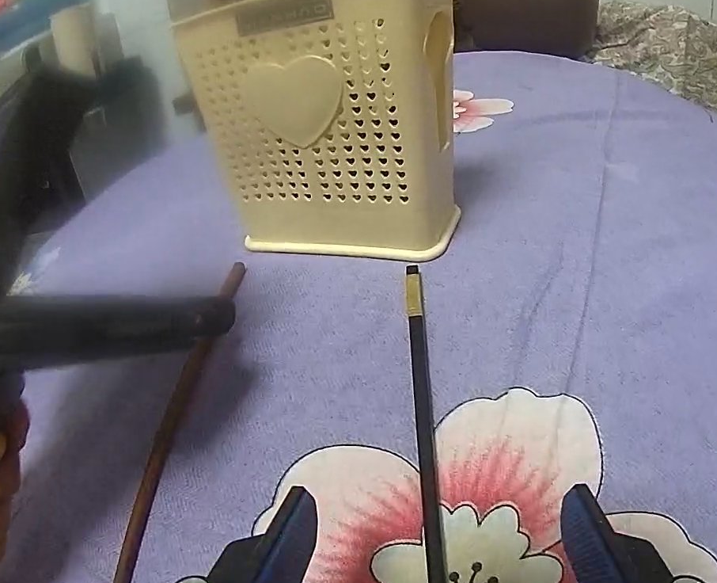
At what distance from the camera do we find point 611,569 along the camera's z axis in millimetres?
72

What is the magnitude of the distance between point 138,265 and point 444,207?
0.22 metres

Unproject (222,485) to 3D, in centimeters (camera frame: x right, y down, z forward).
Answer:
(-5.6, 7.4, 17.8)

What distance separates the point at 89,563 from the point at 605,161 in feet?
1.36

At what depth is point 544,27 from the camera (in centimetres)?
66.0

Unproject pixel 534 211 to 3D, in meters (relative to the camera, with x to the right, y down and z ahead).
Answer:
(0.109, -0.053, 0.292)

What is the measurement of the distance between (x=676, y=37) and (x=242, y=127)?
72.7cm

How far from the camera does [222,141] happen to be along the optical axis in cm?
26.9

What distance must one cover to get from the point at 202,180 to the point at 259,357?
0.870 ft

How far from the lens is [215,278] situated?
0.30 metres

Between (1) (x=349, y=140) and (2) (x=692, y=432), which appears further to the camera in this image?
(1) (x=349, y=140)

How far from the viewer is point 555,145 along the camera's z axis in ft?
1.22

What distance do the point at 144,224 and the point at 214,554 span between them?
0.31 metres

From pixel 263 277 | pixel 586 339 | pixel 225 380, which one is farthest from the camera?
pixel 263 277

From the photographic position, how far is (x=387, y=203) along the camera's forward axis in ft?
0.84

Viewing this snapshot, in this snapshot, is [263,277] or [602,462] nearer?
[602,462]

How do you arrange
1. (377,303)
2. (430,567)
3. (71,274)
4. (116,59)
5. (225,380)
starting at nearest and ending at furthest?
(430,567) < (225,380) < (377,303) < (71,274) < (116,59)

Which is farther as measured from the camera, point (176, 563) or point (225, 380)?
point (225, 380)

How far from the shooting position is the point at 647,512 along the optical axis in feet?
0.43

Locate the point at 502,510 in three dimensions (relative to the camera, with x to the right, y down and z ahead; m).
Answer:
(0.048, 0.074, 0.148)

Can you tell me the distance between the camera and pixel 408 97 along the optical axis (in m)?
0.21

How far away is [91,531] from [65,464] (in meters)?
0.05

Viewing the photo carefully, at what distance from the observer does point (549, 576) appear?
12.5 cm
